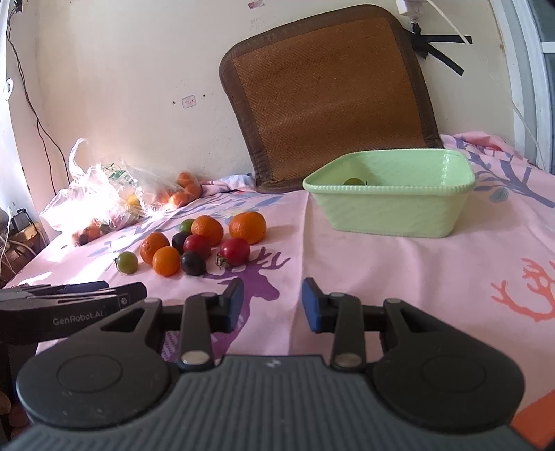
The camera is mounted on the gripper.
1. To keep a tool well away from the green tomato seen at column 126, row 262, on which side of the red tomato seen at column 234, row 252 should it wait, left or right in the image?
right
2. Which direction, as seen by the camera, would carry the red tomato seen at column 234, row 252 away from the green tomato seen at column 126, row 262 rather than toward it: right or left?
right
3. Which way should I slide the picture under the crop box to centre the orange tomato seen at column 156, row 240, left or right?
right
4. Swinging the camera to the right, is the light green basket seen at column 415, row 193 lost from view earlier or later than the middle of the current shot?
later
